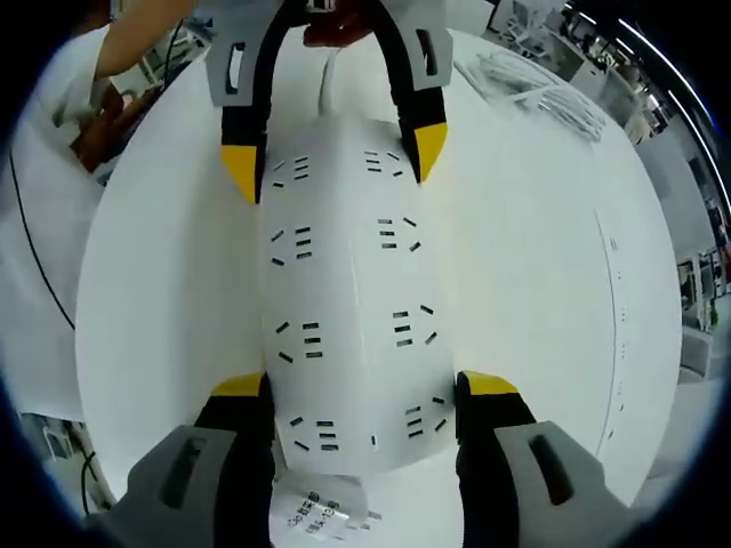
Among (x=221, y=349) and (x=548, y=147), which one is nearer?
(x=221, y=349)

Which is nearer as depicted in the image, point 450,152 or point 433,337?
point 433,337

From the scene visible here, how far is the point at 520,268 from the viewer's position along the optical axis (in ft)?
0.49

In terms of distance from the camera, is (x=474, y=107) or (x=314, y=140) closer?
(x=314, y=140)

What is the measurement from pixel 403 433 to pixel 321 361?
0.171 ft

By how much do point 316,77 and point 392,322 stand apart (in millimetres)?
248

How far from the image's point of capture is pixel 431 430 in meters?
0.10

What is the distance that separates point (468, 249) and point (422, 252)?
0.159ft

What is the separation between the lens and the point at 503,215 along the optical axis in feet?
0.52

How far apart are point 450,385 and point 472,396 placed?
28mm

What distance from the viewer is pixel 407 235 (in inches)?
4.73

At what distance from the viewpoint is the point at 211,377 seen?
11.7 centimetres

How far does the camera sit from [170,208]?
0.14 meters

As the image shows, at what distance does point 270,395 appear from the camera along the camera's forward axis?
9.3 centimetres

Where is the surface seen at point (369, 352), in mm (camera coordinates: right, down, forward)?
(2, 34, 100)

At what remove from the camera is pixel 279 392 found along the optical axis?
0.321ft

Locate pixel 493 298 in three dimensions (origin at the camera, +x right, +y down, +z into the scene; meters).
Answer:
(0.084, 0.017, 0.141)
